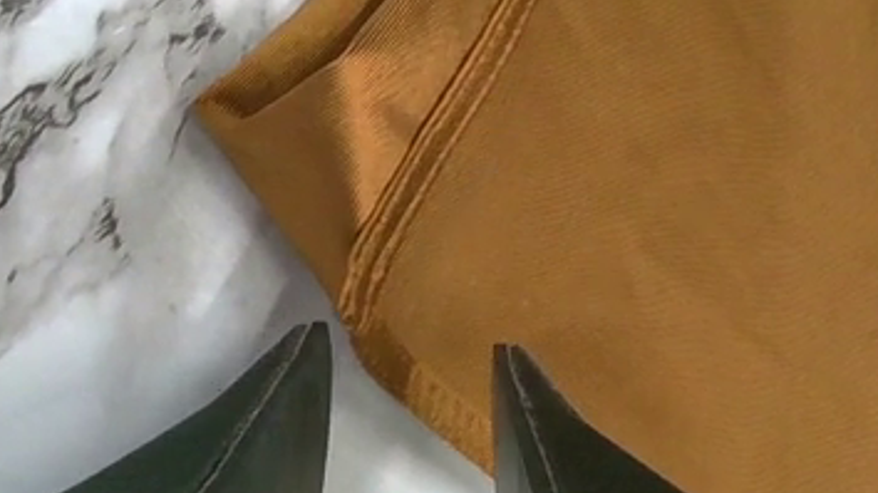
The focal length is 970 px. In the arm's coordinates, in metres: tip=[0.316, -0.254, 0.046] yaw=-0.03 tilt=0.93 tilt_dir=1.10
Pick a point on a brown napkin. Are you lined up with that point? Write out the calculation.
Brown napkin: at (740, 90)
Going straight down, the gripper lands at: (342, 344)
Gap right in the image ≈ 0.095 m
Gap up in the image ≈ 0.048 m
Image right, in the arm's axes = (cos(yaw), sin(yaw)) = (cos(-0.03), sin(-0.03)) = (1.000, -0.030)
Image up, in the arm's axes = (-sin(yaw), cos(yaw)) = (0.030, 1.000)
Move = gap right × image right + gap up × image up = 0.095 × (1.000, -0.030) + 0.048 × (0.030, 1.000) = (0.096, 0.045) m
Goal = tip + move = (0.316, -0.254) + (0.096, 0.045) = (0.412, -0.209) m
Distance to move = √(0.096² + 0.045²) = 0.106 m
Lined up (within 0.02 m)? 0.106 ≥ 0.02, so no
